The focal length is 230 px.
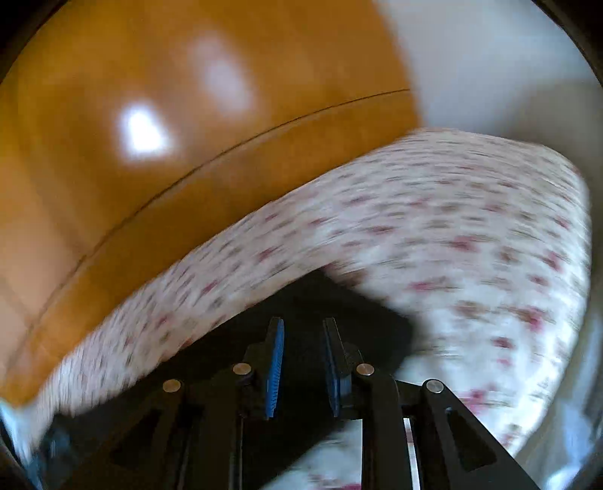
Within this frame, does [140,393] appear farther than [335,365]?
Yes

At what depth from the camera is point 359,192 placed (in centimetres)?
43.2

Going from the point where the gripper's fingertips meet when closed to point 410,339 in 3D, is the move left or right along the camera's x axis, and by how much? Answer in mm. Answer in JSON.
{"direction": "right", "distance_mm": 95}

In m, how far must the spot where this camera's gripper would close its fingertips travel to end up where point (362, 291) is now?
0.134

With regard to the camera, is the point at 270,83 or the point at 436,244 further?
the point at 270,83

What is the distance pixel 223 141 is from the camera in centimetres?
46.7

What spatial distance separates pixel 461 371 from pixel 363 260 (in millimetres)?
178

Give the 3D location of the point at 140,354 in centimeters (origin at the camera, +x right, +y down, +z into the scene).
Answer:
(-26.0, 14.9, 29.0)

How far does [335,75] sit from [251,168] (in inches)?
14.75

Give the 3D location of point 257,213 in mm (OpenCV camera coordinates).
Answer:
(-99, -117, 528)

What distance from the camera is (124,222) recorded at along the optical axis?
0.430 m

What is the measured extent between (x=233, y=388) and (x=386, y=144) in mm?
817

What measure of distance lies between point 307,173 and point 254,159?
0.154 meters

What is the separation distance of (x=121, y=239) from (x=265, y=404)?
0.574 meters

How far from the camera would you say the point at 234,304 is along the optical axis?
0.303 metres

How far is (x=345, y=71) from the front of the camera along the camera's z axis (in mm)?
498

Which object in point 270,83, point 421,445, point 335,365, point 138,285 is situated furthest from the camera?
point 138,285

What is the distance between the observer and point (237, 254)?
407 millimetres

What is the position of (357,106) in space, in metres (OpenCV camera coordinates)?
(0.171, -0.472, 0.569)

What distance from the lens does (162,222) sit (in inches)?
18.83

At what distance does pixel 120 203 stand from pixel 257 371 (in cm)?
54.8

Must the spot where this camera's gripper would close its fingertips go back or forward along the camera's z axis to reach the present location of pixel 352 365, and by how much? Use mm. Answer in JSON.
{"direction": "back", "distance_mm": 47}

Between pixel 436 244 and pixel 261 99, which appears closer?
pixel 436 244

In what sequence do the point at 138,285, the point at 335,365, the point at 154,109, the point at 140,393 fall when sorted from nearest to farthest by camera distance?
1. the point at 335,365
2. the point at 140,393
3. the point at 154,109
4. the point at 138,285

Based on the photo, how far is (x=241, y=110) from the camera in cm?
44.9

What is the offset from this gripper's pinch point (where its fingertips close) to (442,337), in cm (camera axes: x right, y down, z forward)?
(12.3, 2.8, 3.9)

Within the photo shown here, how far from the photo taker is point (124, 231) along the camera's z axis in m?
0.437
